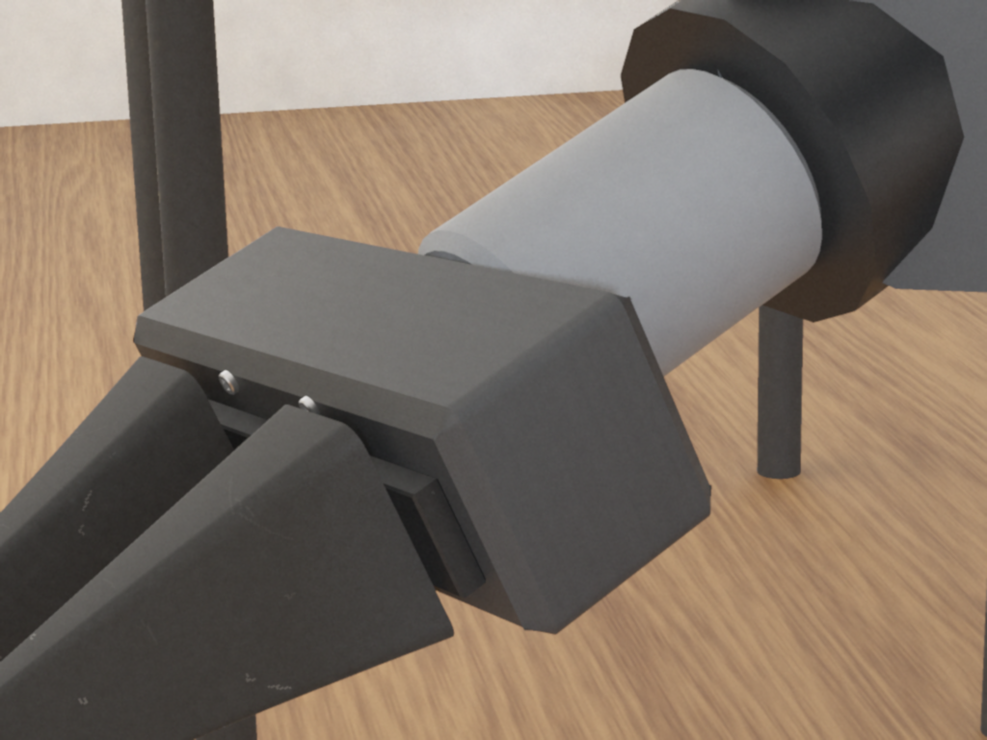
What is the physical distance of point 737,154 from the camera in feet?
1.594

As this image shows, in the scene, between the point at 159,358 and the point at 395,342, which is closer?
the point at 395,342

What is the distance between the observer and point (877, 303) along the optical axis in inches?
73.87

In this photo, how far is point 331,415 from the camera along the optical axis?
441 mm

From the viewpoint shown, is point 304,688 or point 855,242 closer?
point 304,688

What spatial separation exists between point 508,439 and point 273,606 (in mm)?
53

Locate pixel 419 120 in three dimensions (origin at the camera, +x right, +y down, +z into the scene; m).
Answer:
(-0.081, -0.273, 2.600)

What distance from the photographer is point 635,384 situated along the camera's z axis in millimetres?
424

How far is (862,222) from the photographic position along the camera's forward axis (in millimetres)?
491

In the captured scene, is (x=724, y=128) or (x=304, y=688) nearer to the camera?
(x=304, y=688)

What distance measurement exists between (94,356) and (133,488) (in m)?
1.346

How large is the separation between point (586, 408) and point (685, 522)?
3.3 centimetres

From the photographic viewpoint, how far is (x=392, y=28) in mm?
2673

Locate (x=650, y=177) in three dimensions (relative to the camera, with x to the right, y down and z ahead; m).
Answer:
(0.032, -0.039, 0.480)

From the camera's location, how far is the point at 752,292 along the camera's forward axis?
494mm

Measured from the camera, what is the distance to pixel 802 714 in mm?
1184

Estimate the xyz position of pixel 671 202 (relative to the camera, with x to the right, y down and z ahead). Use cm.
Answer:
(3.6, -3.4, 47.8)

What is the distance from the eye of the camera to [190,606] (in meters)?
0.418

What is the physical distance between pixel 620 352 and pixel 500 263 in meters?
0.053

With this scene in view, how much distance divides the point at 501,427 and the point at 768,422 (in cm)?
109.9

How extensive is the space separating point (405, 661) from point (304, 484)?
848mm
